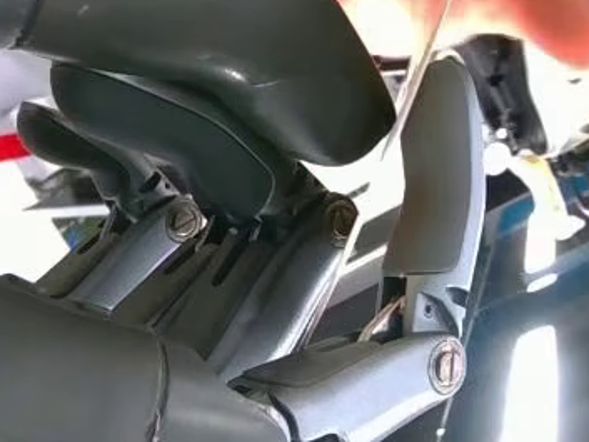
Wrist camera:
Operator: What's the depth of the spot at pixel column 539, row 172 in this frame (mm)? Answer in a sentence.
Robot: The camera sees the spot at pixel column 539, row 172 at a depth of 2029 mm.
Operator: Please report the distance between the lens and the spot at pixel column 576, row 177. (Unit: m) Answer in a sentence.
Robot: From where the picture was taken, the spot at pixel column 576, row 177 is about 2.040 m away.
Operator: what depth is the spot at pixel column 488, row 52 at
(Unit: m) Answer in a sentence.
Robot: In this image, the depth of the spot at pixel column 488, row 52 is roughly 1.991 m.
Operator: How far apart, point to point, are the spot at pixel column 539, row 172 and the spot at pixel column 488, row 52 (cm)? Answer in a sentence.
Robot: The 3D distance between the spot at pixel column 539, row 172 and the spot at pixel column 488, row 52 comes to 38.1 cm.
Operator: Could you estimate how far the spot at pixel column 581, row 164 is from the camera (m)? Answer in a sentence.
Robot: The depth of the spot at pixel column 581, row 164 is 2.029 m.
